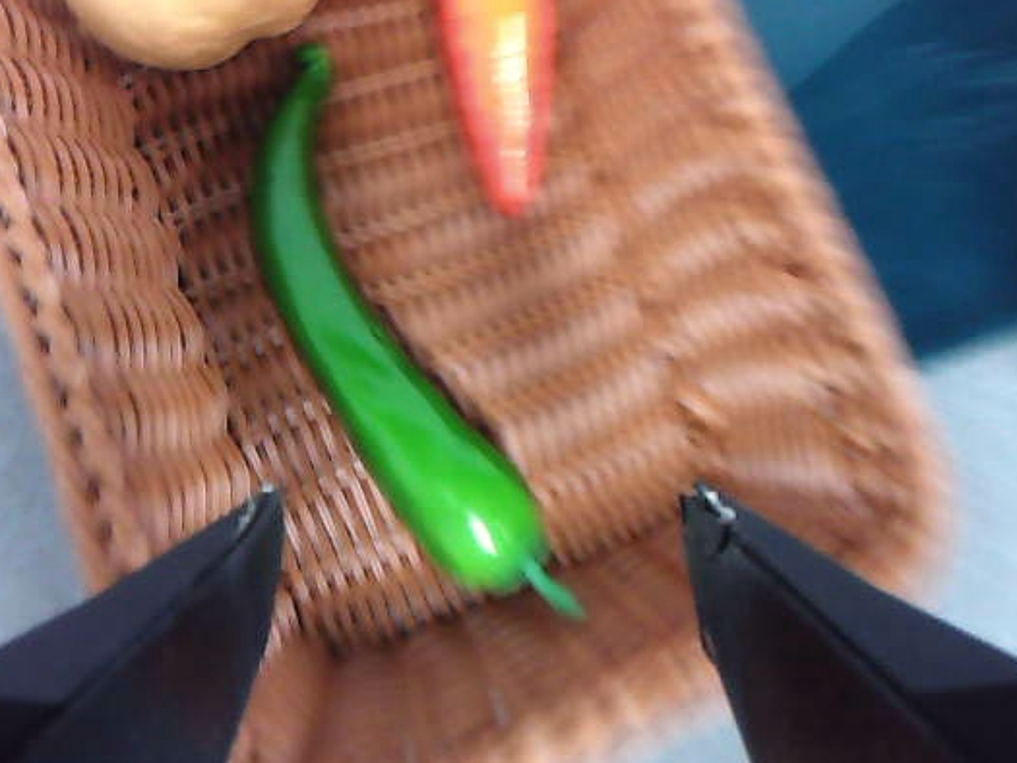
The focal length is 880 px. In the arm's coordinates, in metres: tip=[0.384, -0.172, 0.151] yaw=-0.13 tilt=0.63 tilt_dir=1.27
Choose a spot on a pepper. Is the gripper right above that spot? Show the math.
Pepper: at (462, 496)
Spot straight below the gripper: (443, 541)
Error right in the picture: about 0.005 m
Error up in the picture: about 0.011 m
Picture right, in the arm's axes = (cos(yaw), sin(yaw)) = (cos(-0.13), sin(-0.13)) = (0.992, -0.130)
Picture up, in the arm's axes = (-sin(yaw), cos(yaw)) = (0.130, 0.992)
Move = error right * picture right + error up * picture up = 0.005 * (0.992, -0.130) + 0.011 * (0.130, 0.992) = (0.006, 0.010) m
Target = tip + move = (0.384, -0.172) + (0.006, 0.010) = (0.390, -0.162) m
Distance to move = sqrt(0.006^2 + 0.010^2) = 0.012 m
Lined up (within 0.02 m)? 0.012 < 0.02, so yes
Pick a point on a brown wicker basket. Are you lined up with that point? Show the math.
Brown wicker basket: at (677, 322)
Spot straight below the gripper: (443, 541)
Error right in the picture: about 0.072 m
Error up in the picture: about 0.065 m
Picture right, in the arm's axes = (cos(yaw), sin(yaw)) = (cos(-0.13), sin(-0.13)) = (0.992, -0.130)
Picture up, in the arm's axes = (-sin(yaw), cos(yaw)) = (0.130, 0.992)
Move = error right * picture right + error up * picture up = 0.072 * (0.992, -0.130) + 0.065 * (0.130, 0.992) = (0.080, 0.055) m
Target = tip + move = (0.384, -0.172) + (0.080, 0.055) = (0.464, -0.117) m
Distance to move = sqrt(0.080^2 + 0.055^2) = 0.097 m
Lined up (within 0.02 m)? 0.097 >= 0.02, so no
